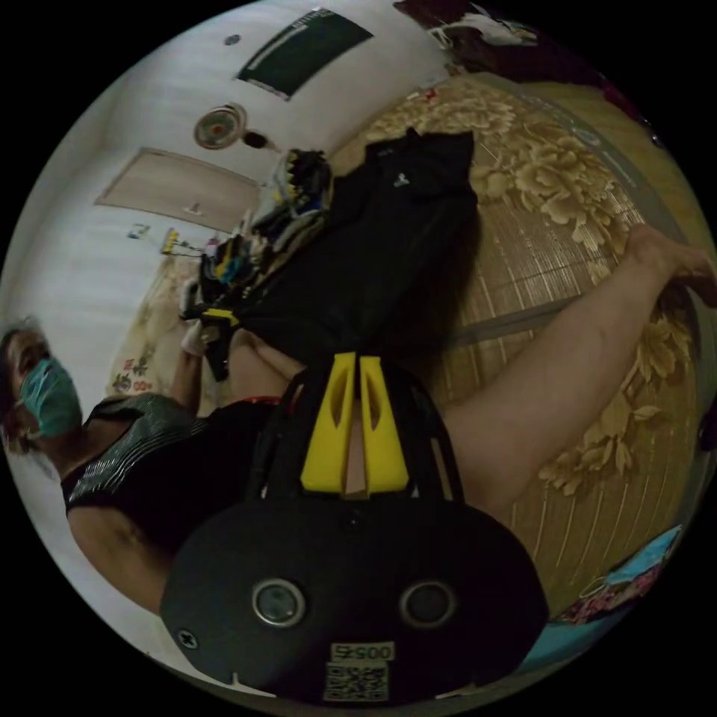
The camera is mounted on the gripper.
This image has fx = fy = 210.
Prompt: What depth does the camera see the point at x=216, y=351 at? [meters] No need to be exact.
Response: 1.21

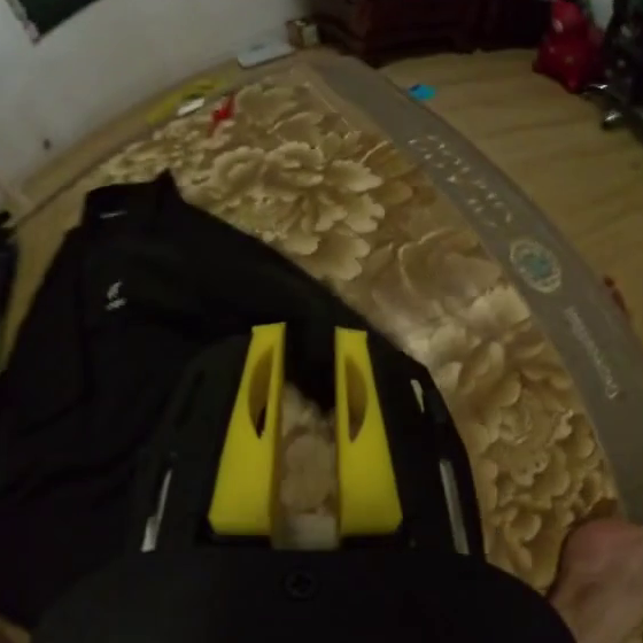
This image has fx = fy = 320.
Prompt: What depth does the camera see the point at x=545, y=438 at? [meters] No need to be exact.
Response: 0.27

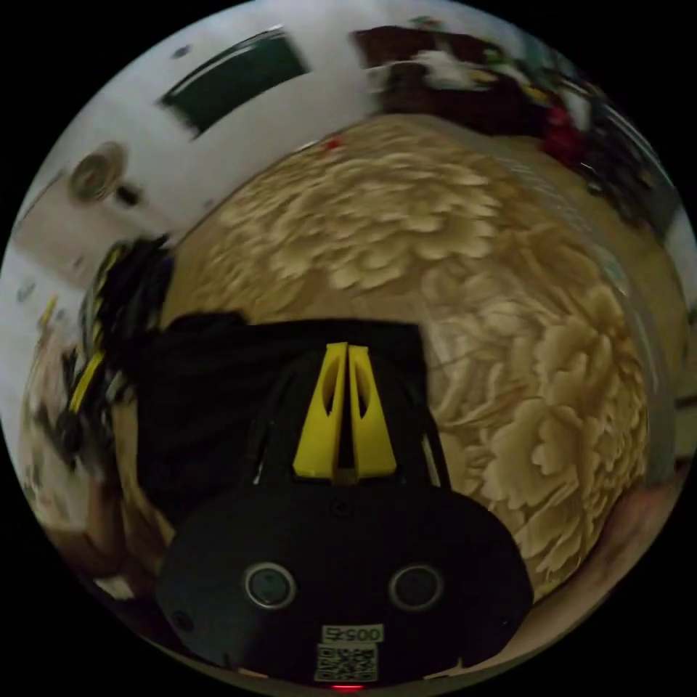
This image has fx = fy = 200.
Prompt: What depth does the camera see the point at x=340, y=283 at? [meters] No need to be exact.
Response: 0.22

